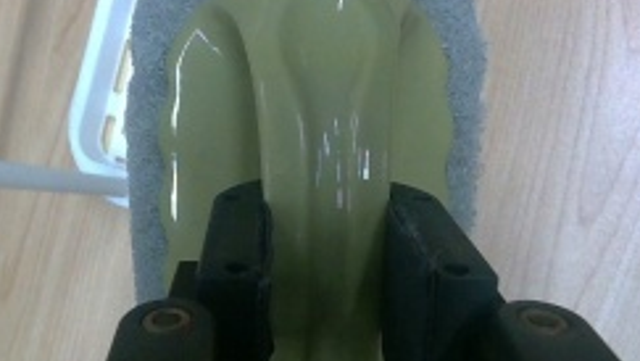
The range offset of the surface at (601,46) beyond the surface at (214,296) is 13.1 cm.
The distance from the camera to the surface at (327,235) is 9.7 cm.
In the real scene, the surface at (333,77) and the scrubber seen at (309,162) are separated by 1.5 cm, point to point.
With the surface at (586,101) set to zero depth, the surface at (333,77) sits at -10.6 cm.
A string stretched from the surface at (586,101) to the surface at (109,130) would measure 17.9 cm.
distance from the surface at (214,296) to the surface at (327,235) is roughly 2.8 cm
